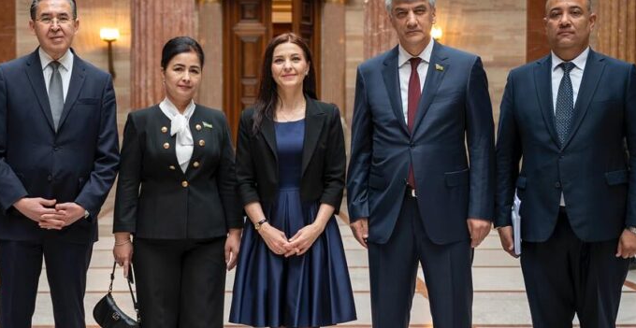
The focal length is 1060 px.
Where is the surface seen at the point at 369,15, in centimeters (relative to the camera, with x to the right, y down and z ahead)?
(69, -198, 1418)

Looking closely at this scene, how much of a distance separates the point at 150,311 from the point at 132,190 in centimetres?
54

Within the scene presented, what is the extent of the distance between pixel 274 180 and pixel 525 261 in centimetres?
114

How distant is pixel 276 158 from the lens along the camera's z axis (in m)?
4.51

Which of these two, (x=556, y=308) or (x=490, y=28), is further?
(x=490, y=28)

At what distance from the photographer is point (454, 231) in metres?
4.52

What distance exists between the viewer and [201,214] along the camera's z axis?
4543 millimetres

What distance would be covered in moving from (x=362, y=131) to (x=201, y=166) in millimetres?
722

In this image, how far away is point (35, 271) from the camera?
4.57 m

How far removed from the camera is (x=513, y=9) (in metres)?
21.2

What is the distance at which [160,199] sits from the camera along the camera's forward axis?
4537mm

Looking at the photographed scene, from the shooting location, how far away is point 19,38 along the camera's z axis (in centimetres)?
2048

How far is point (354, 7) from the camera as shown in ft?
68.3

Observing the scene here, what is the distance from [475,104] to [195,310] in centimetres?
150

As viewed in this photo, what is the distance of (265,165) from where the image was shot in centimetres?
451

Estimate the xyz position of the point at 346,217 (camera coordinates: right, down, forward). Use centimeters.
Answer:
(42, 78, 1552)

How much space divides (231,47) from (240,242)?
53.5 feet

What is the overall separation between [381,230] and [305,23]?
53.6 feet

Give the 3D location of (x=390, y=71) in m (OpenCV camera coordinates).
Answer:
(0.31, -0.40, 4.63)

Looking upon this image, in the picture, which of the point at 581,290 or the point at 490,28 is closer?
the point at 581,290
